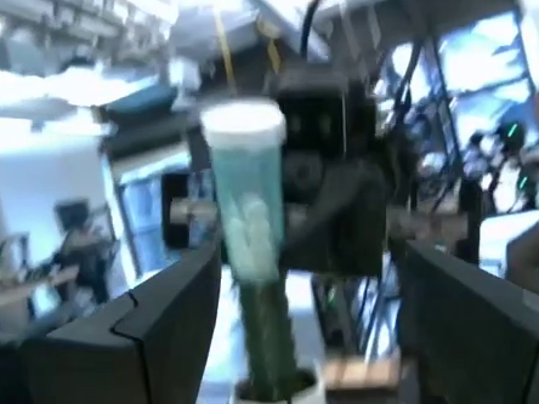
the white cap ahead of fingertips along the tool axis ... 3.6 cm
lateral gap from the fingertips to the white cap ... 2.0 cm left
